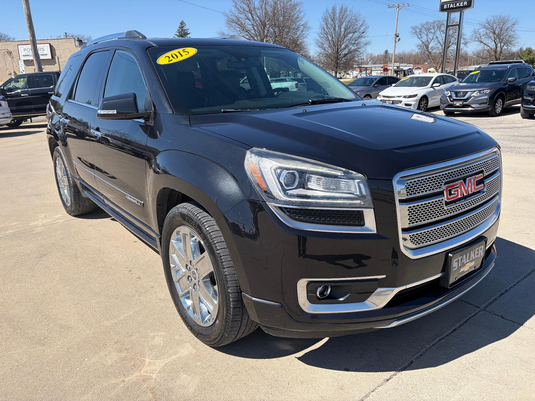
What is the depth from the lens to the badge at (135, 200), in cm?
256.3
